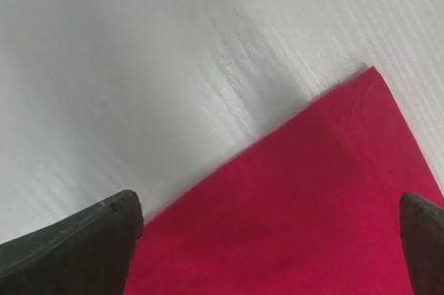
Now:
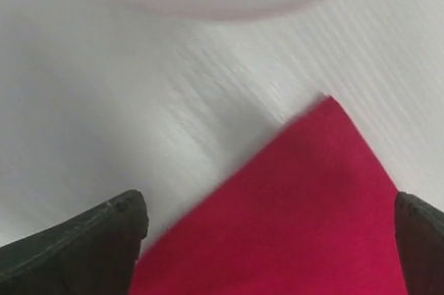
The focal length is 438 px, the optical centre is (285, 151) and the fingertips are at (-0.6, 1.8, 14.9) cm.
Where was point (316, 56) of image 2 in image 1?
[363, 27]
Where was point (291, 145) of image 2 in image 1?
[328, 112]
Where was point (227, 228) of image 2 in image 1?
[253, 187]
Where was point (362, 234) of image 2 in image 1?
[386, 206]
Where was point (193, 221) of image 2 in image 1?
[215, 181]
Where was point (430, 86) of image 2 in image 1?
out of view
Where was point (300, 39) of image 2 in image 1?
[351, 8]
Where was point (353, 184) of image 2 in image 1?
[384, 156]
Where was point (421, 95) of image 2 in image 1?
out of view
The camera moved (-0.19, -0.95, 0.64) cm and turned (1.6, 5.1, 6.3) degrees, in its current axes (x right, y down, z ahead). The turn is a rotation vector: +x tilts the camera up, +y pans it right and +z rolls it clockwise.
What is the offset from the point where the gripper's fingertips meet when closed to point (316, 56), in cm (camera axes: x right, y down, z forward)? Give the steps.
Match in image 1: (363, 27)
Lens distortion: small
Corrected for the turn = (363, 27) rotated by (-1.6, -5.1, -6.3) degrees = (310, 36)
Parallax in y = 36 - 56 = -20 px
Pixels from centre = 36 - 151 = -115 px
Depth = (focal length * move down - pixels from centre * move ahead) / parallax = (438 * (-0.95) - (-115) * 0.64) / (-20) = (-416.1 - (-73.6)) / (-20) = -342.5 / (-20) = 17.1 cm
Right of the camera = (x - centre x) * depth / focal length = (316 - 285) * 17.1 / 438 = 1.2 cm
Down from the camera = (y - centre y) * depth / focal length = (56 - 151) * 17.1 / 438 = -3.7 cm
From the fingertips = (right, down, depth) - fingertips = (1.2, -3.7, 17.1) - (-0.6, 1.8, 14.9) = (1.8, -5.5, 2.2) cm
Would the fingertips close on that exact spot? no
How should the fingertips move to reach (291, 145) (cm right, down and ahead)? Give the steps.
Match in image 1: (328, 112)
Lens distortion: small
Corrected for the turn = (328, 112) rotated by (-1.6, -5.1, -6.3) degrees = (285, 122)
Parallax in y = 122 - 145 = -23 px
Pixels from centre = 122 - 151 = -29 px
Depth = (focal length * move down - pixels from centre * move ahead) / parallax = (438 * (-0.95) - (-29) * 0.64) / (-23) = (-416.1 - (-18.56)) / (-23) = -397.54 / (-23) = 17.3 cm
Right of the camera = (x - centre x) * depth / focal length = (291 - 285) * 17.3 / 438 = 0.2 cm
Down from the camera = (y - centre y) * depth / focal length = (145 - 151) * 17.3 / 438 = -0.2 cm
From the fingertips = (right, down, depth) - fingertips = (0.2, -0.2, 17.3) - (-0.6, 1.8, 14.9) = (0.8, -2.0, 2.4) cm
Would the fingertips close on that exact spot? no
